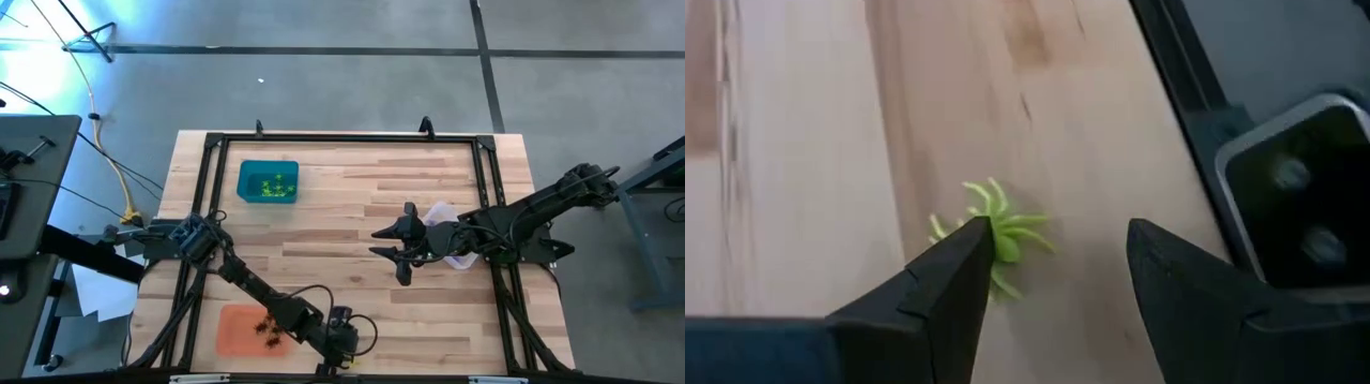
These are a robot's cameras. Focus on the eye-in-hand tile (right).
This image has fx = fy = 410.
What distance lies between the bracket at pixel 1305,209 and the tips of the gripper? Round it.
Around 6 cm, I'd say.

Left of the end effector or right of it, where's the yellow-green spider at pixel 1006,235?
That's left.

